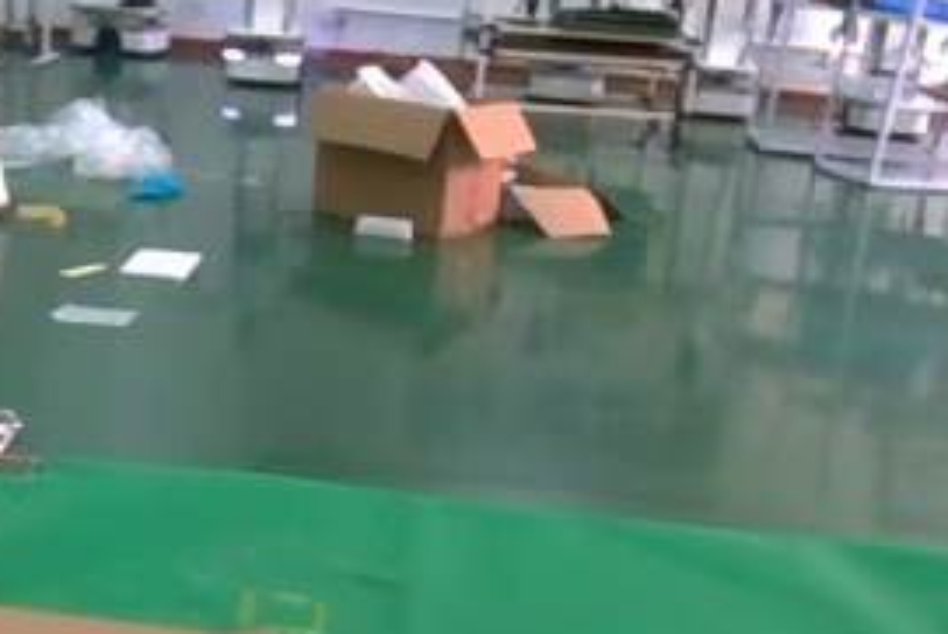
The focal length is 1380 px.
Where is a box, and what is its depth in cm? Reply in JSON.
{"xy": [407, 159], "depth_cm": 418.0}
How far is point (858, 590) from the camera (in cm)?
68.2
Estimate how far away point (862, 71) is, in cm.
537.9
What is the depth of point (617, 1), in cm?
570.1
